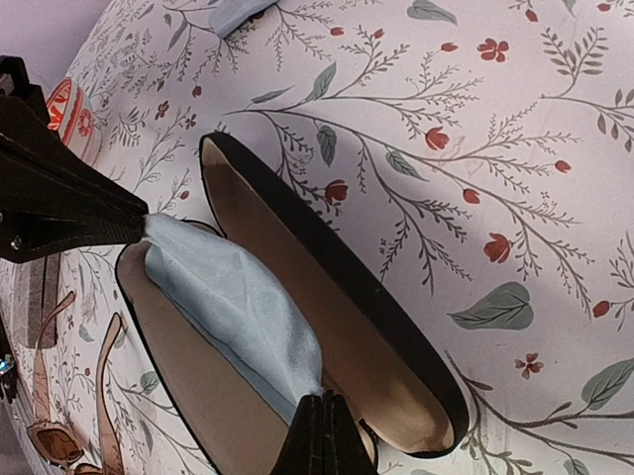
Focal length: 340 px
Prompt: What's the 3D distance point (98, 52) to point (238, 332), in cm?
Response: 47.1

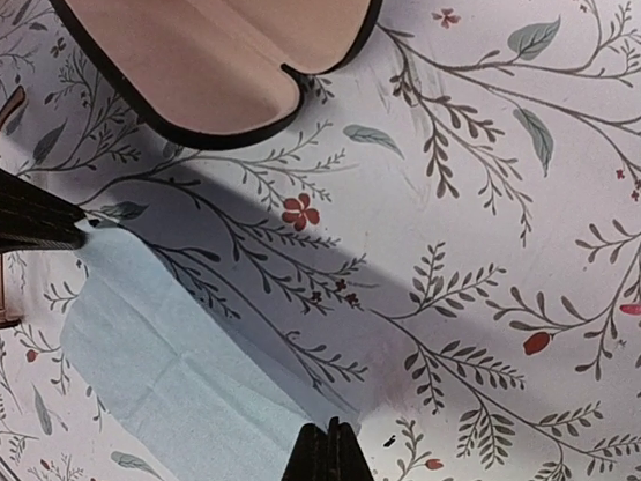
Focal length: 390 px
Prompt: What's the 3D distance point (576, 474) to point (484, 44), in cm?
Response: 18.1

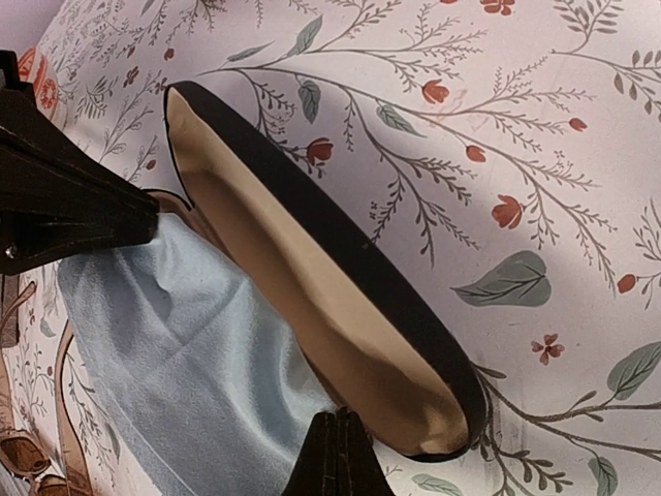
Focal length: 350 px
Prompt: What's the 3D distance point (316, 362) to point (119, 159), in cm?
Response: 17.7

